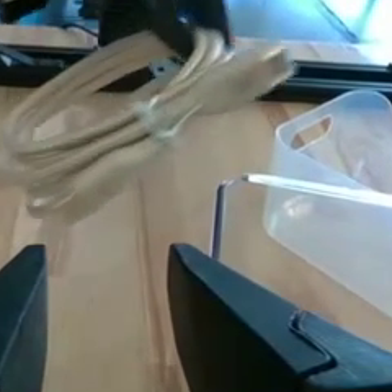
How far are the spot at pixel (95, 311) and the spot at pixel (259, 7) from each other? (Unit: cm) Roughly 335.7 centimetres
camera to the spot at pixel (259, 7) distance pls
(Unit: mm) Roughly 3422 millimetres
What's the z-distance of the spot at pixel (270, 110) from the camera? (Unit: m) Roughly 0.588 metres
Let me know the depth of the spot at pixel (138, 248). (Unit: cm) Roughly 38.4 centimetres
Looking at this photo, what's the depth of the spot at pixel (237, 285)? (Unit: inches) Roughly 3.6 inches
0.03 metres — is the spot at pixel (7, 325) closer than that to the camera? No
